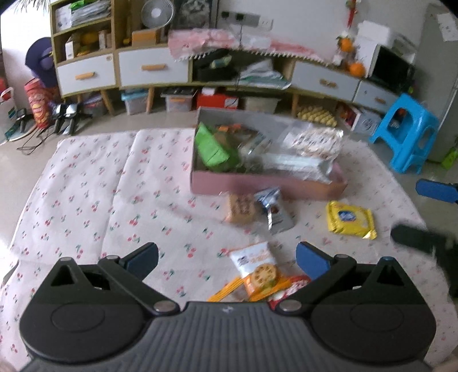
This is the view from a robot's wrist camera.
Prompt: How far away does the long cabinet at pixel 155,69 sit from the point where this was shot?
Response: approximately 86.7 cm

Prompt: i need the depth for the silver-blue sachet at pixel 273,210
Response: approximately 28.6 cm

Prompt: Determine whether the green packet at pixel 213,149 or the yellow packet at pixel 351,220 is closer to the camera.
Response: the green packet

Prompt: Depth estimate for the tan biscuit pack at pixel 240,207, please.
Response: approximately 27.3 cm

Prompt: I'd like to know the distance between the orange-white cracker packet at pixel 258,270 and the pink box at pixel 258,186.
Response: approximately 12.2 cm

